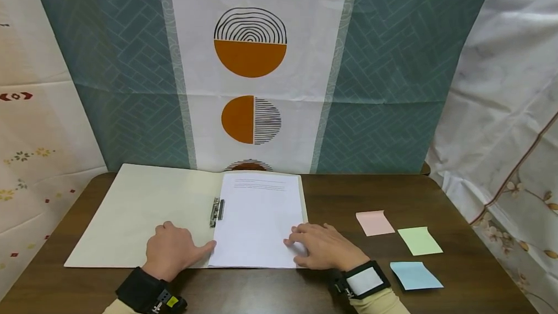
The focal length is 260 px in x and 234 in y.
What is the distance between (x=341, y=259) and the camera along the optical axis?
17.54 inches

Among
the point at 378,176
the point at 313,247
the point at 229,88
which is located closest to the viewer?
the point at 313,247

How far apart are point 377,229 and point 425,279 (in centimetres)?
15.0

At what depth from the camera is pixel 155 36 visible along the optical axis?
539 mm

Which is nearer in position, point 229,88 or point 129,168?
point 229,88

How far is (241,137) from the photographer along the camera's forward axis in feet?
2.290

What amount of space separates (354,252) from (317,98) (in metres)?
0.397

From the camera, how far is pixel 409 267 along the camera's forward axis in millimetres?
537

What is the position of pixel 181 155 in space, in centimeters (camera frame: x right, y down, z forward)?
(-27.3, -0.4, 72.3)

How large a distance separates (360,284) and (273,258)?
0.194m

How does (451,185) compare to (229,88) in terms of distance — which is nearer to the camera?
(229,88)

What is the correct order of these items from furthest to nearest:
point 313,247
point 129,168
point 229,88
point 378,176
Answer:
point 378,176, point 129,168, point 229,88, point 313,247

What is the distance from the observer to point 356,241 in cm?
60.0

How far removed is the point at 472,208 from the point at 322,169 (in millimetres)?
398

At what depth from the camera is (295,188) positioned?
715 millimetres

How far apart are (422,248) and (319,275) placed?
257 millimetres

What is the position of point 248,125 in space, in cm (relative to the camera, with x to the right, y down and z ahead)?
(-7.9, -8.9, 68.1)

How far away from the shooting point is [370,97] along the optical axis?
652 mm

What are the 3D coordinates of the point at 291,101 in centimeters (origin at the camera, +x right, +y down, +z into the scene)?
(2.9, -15.1, 64.6)

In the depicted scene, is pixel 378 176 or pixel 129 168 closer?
pixel 129 168

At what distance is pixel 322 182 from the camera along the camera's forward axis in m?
0.763

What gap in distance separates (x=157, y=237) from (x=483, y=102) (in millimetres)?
820

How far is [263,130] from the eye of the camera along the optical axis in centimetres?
69.2
